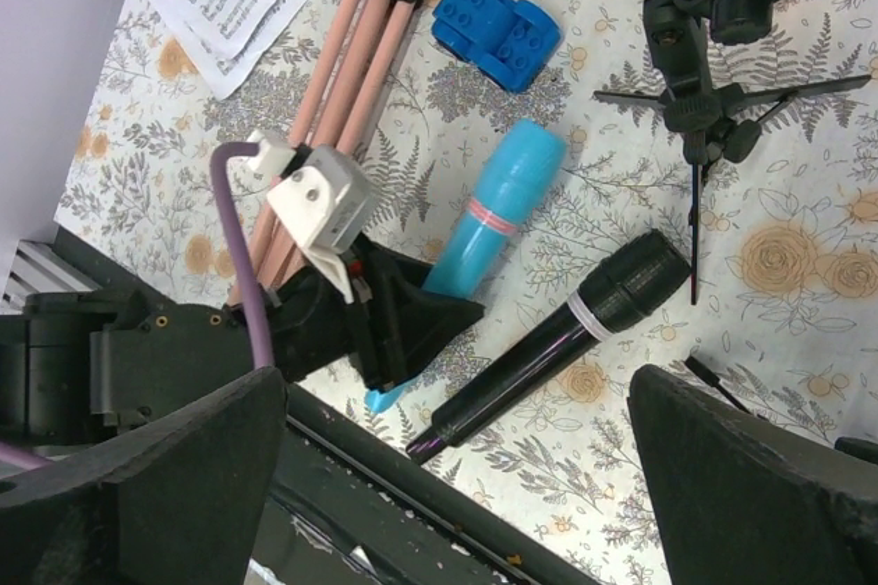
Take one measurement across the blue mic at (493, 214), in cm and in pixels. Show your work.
Physical span ≈ 3.5 cm
Edges: (470, 200), (516, 228)
Span in pixels = sqrt((516 - 470)^2 + (228 - 200)^2) = 54 px
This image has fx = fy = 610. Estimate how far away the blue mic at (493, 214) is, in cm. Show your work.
Depth = focal length * physical span / span in pixels = 610 * 3.5 / 54 = 39.5 cm
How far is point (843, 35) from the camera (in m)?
0.35
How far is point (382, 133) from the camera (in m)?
0.50
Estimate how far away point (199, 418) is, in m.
0.10
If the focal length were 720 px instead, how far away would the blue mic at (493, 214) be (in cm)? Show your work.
Depth = focal length * physical span / span in pixels = 720 * 3.5 / 54 = 46.7 cm
